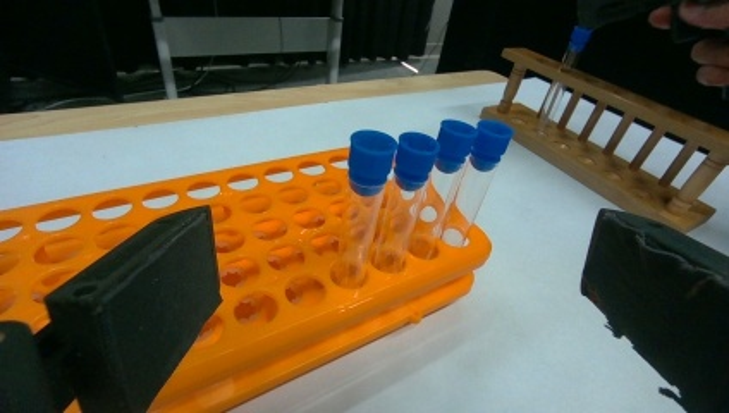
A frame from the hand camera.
1. Straight-line distance, the orange rack located at (289, 322) to the blue cap located at (373, 145) (cm)?
8.0 cm
2. How far from the camera would you say the orange rack located at (289, 322) is (cm)?
15.2 cm
3. How wide is the blue cap located at (373, 145) from the gripper's point of view (cm)?
1.5 cm
4. Work out how far the blue cap located at (373, 145) is from the camera's viewpoint. Give it in cm.
13.1 cm
5. What is the true length of the blue cap located at (373, 145), not its size in pixels (cm)?
2.3 cm
6. At what distance from the camera does the wooden rack located at (642, 193) appear (cm)?
34.5 cm
